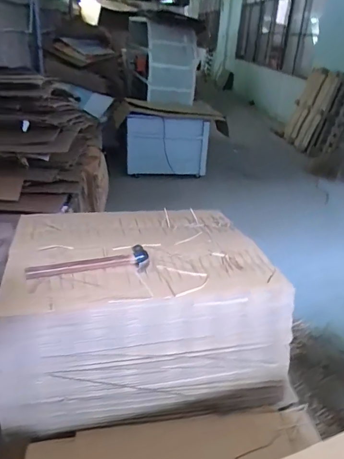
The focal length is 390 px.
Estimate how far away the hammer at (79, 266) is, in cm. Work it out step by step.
Edge pixels: (24, 270), (149, 257)
Actual span parallel to the image plane ≈ 27.5 cm
Apparent span = √((149 - 24)² + (270 - 257)²) = 126 px
Depth = focal length · actual span / apparent span = 390 · 27.5 / 126 = 85.1 cm
